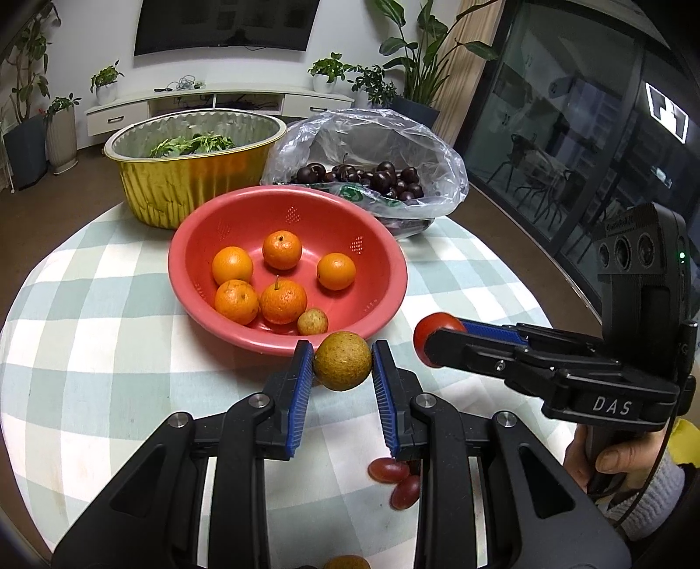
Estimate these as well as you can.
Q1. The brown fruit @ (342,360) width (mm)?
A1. Roughly 25 mm

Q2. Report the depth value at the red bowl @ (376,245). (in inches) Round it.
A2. Roughly 10 in

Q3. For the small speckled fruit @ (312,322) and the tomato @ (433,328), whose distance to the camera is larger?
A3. The small speckled fruit

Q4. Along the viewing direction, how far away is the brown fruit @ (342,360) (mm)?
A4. Roughly 109 mm

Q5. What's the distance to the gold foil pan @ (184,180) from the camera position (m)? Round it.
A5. Roughly 0.22 m

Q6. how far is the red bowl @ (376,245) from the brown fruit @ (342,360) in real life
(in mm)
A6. Roughly 163 mm

